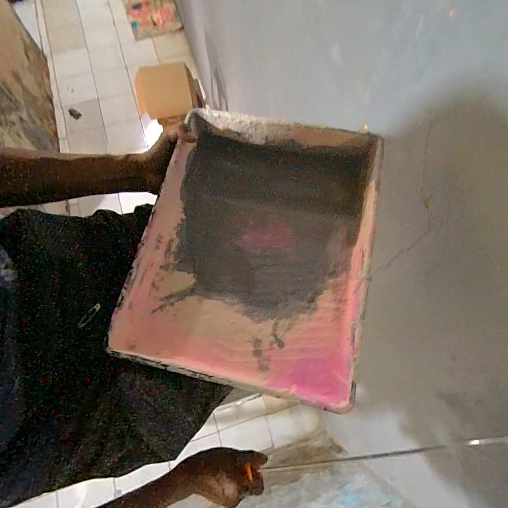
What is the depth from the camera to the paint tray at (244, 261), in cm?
42.0
